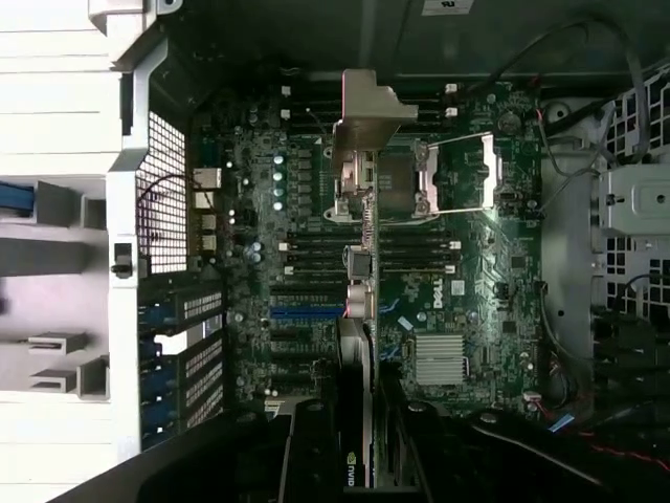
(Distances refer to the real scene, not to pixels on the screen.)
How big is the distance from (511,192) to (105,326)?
0.400m

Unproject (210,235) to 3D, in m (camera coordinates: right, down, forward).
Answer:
(-0.107, -0.019, 0.358)

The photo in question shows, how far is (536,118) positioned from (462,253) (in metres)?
0.136

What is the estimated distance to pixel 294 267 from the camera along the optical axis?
1.195 ft

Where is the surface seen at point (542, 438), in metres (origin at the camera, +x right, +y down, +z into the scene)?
(0.047, 0.041, 0.092)

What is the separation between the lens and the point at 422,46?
31.4 centimetres

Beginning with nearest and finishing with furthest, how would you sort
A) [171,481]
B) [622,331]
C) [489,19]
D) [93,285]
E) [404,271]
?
[171,481], [489,19], [622,331], [404,271], [93,285]

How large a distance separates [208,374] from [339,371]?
21.8cm

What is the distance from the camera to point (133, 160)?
0.765ft

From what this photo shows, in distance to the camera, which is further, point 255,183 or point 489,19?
point 255,183

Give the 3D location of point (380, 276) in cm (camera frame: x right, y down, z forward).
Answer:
(4.2, 1.7, 37.0)

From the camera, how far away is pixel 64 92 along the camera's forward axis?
402 mm

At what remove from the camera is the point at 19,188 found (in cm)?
34.2

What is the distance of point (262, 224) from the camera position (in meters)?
0.374

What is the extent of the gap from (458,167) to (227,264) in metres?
0.225

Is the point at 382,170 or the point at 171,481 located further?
the point at 382,170

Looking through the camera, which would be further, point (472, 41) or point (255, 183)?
point (255, 183)

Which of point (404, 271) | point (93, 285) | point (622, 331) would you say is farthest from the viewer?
point (93, 285)

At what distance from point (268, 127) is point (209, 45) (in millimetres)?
89

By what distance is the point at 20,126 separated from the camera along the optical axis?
405 millimetres

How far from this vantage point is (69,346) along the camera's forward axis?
374mm

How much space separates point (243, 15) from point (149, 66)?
72 millimetres

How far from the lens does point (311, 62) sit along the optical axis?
1.135 feet
